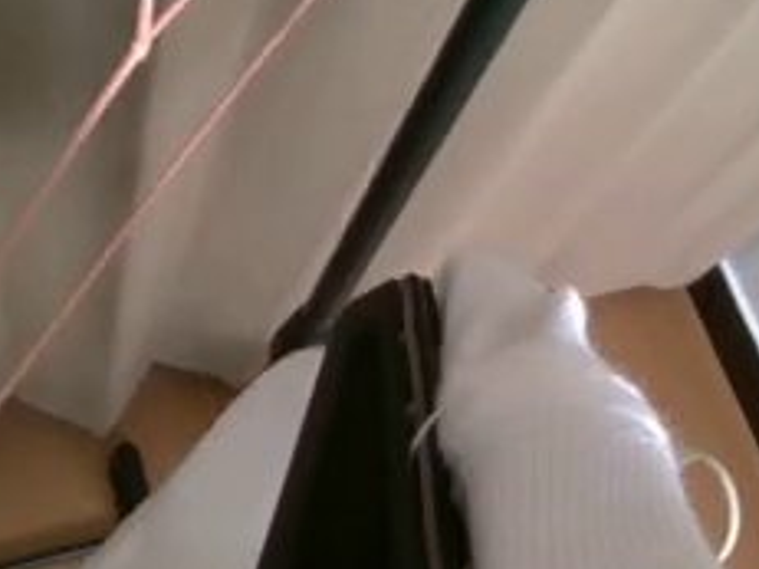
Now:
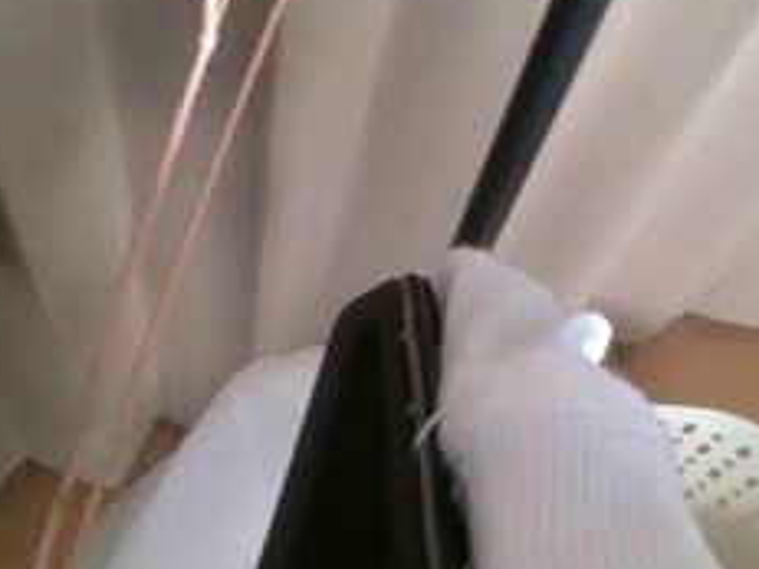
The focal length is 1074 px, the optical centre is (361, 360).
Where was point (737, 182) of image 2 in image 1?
[582, 162]
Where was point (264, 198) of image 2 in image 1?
[128, 171]
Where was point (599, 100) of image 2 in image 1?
hidden
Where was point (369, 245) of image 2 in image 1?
[228, 217]
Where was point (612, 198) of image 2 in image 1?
[467, 176]
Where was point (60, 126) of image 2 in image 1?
out of view
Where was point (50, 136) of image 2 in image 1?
out of view
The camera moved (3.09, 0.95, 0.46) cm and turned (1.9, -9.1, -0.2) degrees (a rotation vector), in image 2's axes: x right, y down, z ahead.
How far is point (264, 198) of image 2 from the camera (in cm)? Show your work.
Match in image 1: (128, 171)
Lens distortion: small
Corrected for the turn = (128, 171) rotated by (-1.9, 9.1, 0.2) degrees = (303, 211)
Parallax in x = 303 - 264 = 39 px
Pixels from centre = 303 - 361 = -58 px
Depth = (focal length · move right - pixels from centre · move ahead) / parallax = (1074 · 3.09 - (-58) · 0.46) / 39 = (3318.66 - (-26.68)) / 39 = 3345.34 / 39 = 85.8 cm
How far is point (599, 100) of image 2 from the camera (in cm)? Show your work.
Match in image 1: hidden, so can't triangulate
Depth ≈ 93.4 cm
